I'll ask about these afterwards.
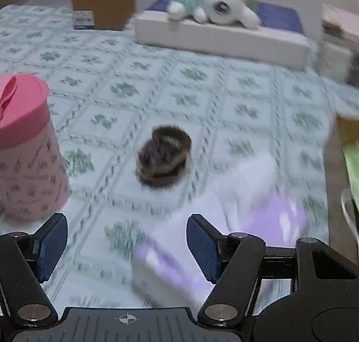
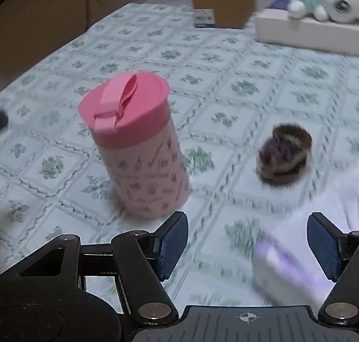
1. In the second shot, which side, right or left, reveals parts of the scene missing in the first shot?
left
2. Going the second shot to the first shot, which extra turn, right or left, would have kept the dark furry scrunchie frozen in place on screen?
left
